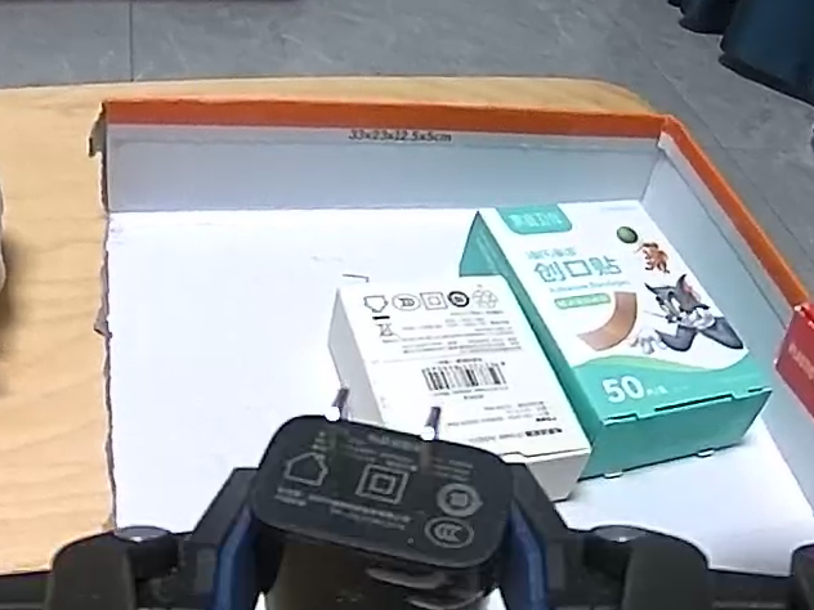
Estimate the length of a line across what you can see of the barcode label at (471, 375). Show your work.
Real size ≈ 2.4 cm
Edge pixels: (424, 379), (504, 373)
Size in pixels = sqrt((504 - 424)^2 + (379 - 373)^2) = 80 px
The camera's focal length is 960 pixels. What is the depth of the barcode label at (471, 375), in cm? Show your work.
Depth = focal length * real size / size in pixels = 960 * 2.4 / 80 = 28.8 cm
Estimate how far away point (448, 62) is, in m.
1.307
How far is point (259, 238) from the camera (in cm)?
35.0
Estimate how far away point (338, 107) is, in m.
0.349
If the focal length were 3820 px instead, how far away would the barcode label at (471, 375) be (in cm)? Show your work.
Depth = focal length * real size / size in pixels = 3820 * 2.4 / 80 = 114.6 cm
